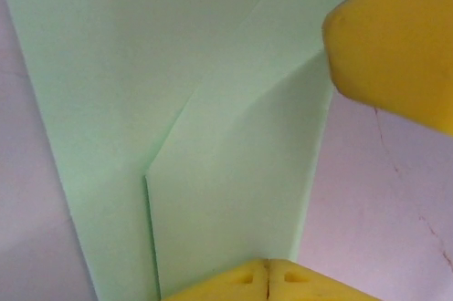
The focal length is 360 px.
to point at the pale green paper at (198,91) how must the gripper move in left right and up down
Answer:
Left: 1.6 cm, then up: 4.8 cm.
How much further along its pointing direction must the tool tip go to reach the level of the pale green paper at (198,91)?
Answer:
0.9 cm.
